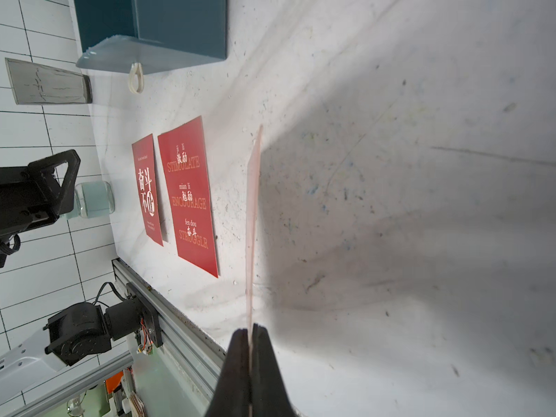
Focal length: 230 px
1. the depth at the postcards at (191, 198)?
23.3 centimeters
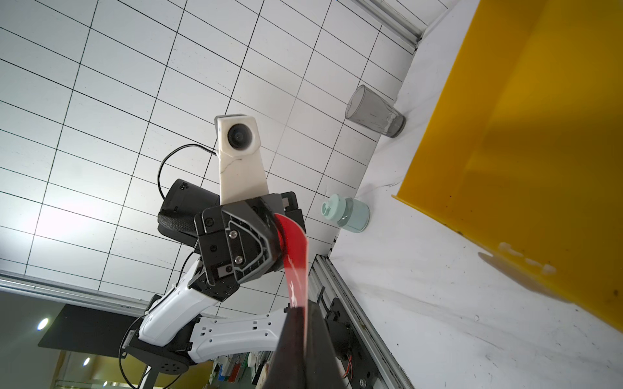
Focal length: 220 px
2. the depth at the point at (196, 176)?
62.4 centimeters
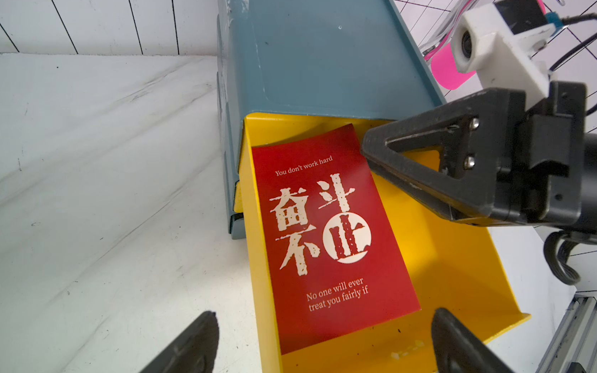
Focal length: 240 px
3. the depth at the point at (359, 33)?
21.6 centimeters
